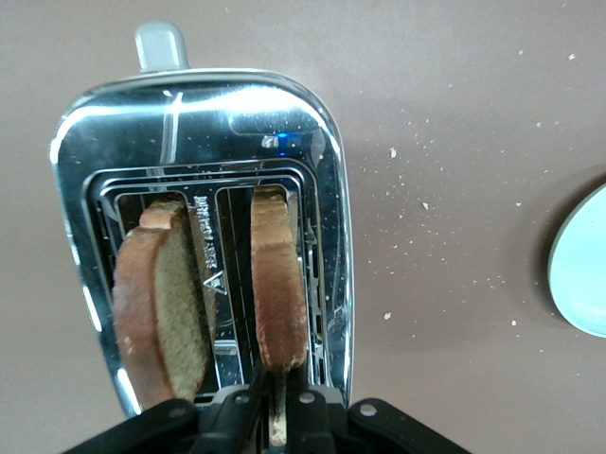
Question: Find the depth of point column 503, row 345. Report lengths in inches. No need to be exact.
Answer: Roughly 17 inches.

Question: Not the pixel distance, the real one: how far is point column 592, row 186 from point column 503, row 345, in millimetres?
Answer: They're about 203 millimetres apart.

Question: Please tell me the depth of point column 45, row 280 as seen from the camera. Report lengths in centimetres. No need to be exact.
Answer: Roughly 40 centimetres.

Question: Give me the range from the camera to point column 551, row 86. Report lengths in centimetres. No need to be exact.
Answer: Depth: 34 centimetres.

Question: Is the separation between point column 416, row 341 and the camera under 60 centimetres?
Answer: Yep.

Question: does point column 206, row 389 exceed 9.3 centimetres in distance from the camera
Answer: Yep.

